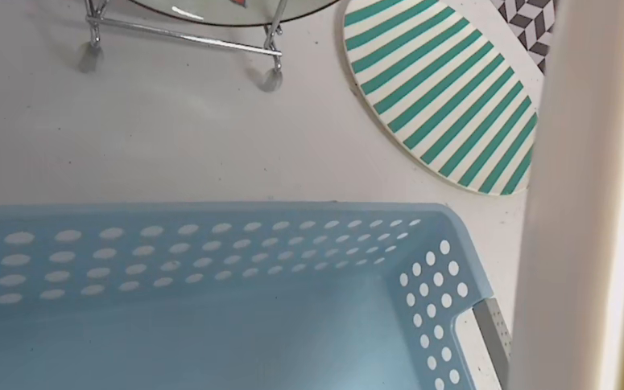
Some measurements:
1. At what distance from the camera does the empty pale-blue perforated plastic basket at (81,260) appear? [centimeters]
29.5 centimeters.
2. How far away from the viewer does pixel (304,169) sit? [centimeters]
44.4 centimeters.
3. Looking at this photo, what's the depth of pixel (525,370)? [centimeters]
6.5 centimeters.
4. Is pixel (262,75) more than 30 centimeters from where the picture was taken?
Yes.
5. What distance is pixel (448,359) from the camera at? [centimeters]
35.5 centimeters.
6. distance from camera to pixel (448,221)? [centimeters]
35.4 centimeters.
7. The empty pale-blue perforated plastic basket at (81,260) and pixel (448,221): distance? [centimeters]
20.4 centimeters.
